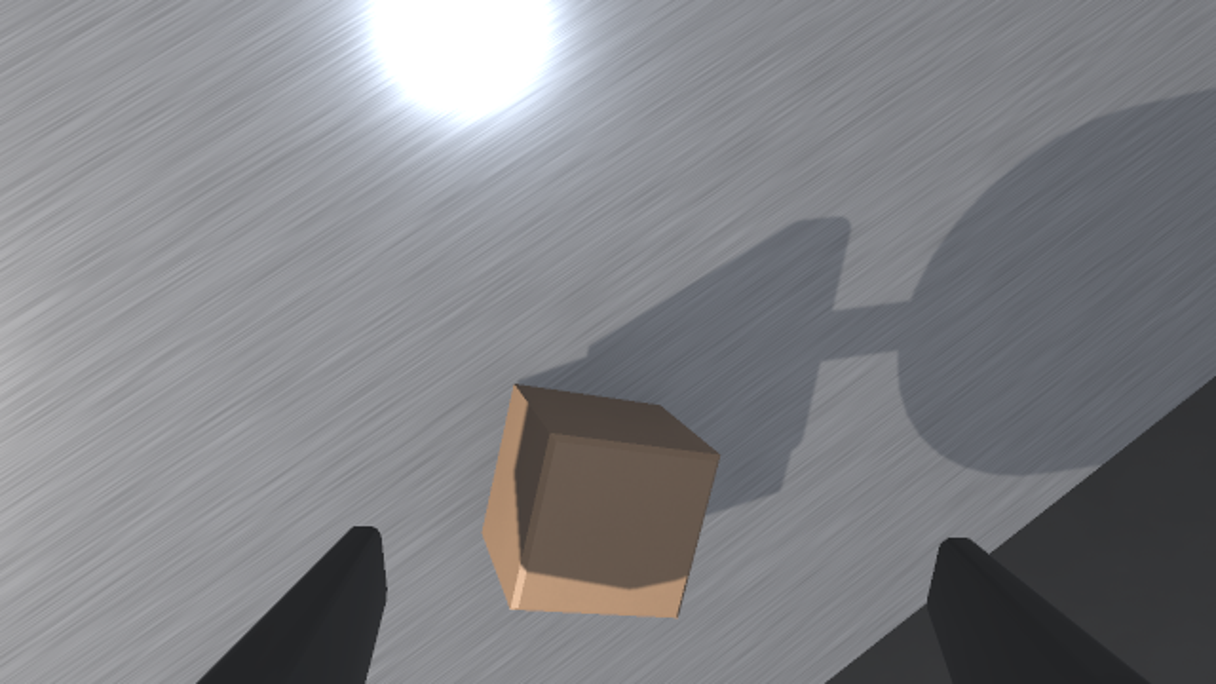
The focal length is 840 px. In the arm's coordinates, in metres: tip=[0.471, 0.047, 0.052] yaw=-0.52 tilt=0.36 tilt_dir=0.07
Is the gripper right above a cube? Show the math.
Cube: pixel (595, 504)
Going straight down, the gripper lands at: (612, 506)
Offset right in the picture ≈ -0.003 m
Offset up in the picture ≈ 0.001 m
Picture right, in the arm's axes = (cos(yaw), sin(yaw)) = (cos(-0.52), sin(-0.52)) = (0.868, -0.497)
Picture up, in the arm's axes = (-sin(yaw), cos(yaw)) = (0.497, 0.868)
Move = offset right × picture right + offset up × picture up = -0.003 × (0.868, -0.497) + 0.001 × (0.497, 0.868) = (-0.002, 0.002) m
Goal = tip + move = (0.471, 0.047) + (-0.002, 0.002) = (0.469, 0.049) m
Distance to move = √((-0.002)² + 0.002²) = 0.003 m
Lined up (within 0.02 m)? 0.003 < 0.02, so yes
